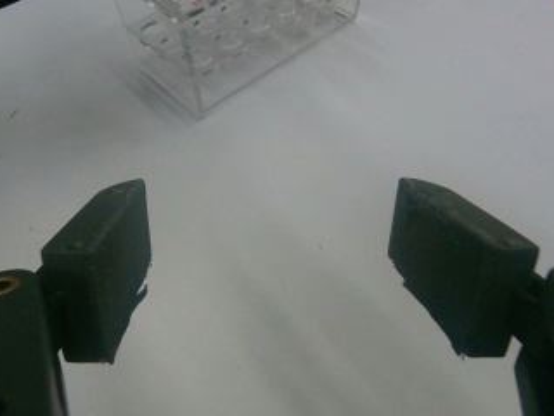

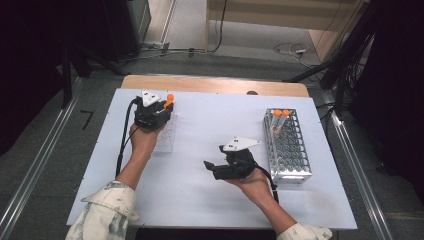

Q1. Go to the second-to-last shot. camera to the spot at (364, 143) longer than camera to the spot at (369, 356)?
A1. Yes.

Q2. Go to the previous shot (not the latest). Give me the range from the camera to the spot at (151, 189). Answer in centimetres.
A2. That's 21.4 centimeters.

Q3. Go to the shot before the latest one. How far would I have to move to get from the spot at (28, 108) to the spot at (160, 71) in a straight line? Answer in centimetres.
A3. It's about 9.8 centimeters.

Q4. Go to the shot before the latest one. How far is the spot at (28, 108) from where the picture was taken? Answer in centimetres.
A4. It's about 25.4 centimeters away.

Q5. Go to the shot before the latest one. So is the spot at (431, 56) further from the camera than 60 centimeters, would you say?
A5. No.

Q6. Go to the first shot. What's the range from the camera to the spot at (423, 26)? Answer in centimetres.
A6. Estimated at 29.4 centimeters.

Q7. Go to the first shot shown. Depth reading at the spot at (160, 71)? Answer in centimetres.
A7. Maybe 27.0 centimeters.

